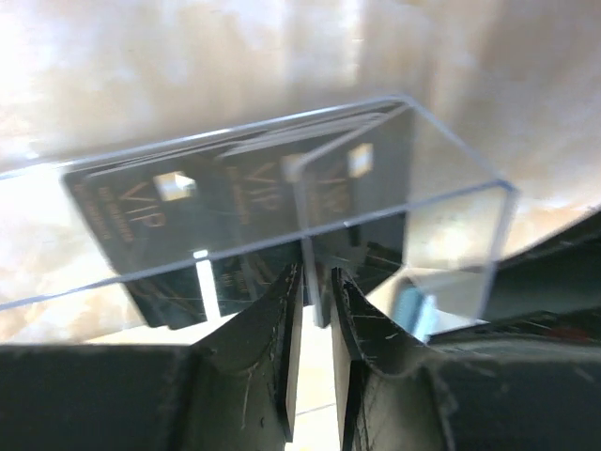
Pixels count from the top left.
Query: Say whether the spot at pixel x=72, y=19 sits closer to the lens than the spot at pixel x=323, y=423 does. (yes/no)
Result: yes
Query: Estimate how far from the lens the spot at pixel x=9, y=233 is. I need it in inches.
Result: 5.9 inches
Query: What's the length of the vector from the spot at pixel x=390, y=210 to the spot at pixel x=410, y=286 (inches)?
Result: 2.3 inches
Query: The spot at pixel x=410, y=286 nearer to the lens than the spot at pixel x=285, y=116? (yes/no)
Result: no
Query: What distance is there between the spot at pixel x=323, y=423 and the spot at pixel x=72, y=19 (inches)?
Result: 11.7 inches
